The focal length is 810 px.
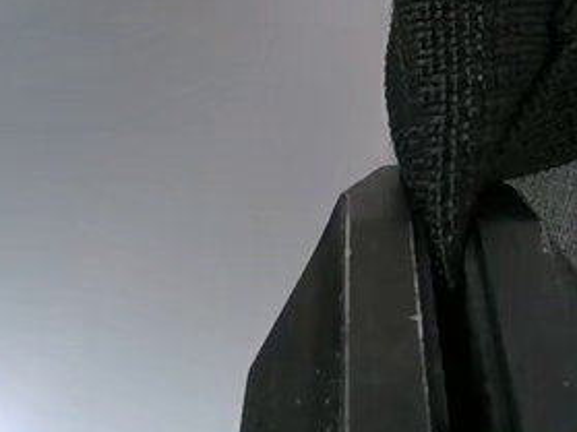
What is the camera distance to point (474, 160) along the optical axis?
0.080 meters

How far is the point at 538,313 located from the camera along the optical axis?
0.222ft

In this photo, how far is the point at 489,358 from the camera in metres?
0.066

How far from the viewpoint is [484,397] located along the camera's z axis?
64 millimetres

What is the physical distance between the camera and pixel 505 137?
85 millimetres

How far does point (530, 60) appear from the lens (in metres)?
0.089

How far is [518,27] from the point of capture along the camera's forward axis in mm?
89

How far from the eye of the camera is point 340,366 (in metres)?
0.065

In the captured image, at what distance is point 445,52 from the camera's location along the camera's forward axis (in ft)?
0.284
